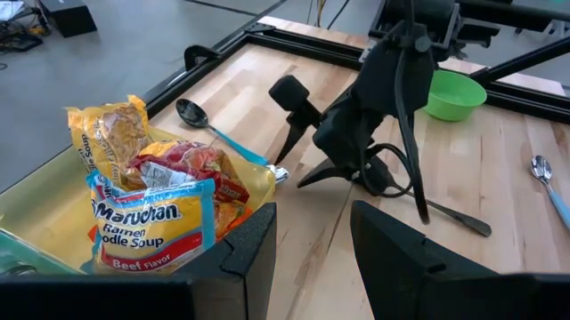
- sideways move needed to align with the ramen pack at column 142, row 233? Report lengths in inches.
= left: 5.2
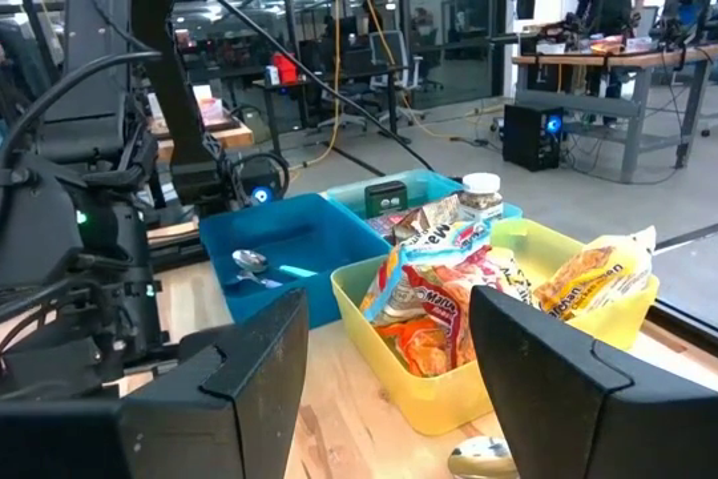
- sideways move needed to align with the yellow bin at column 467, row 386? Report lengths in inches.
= right: 2.8
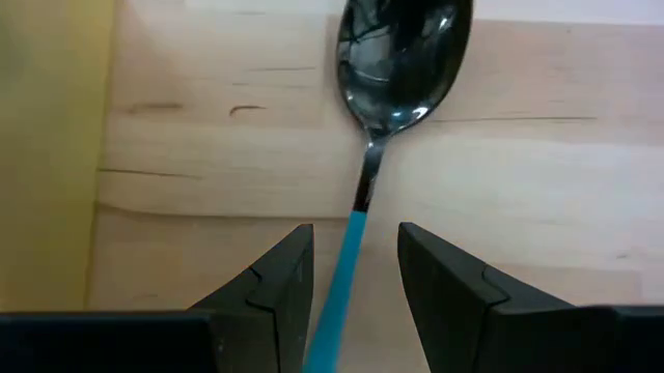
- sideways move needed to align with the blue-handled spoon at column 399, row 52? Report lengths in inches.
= right: 0.5
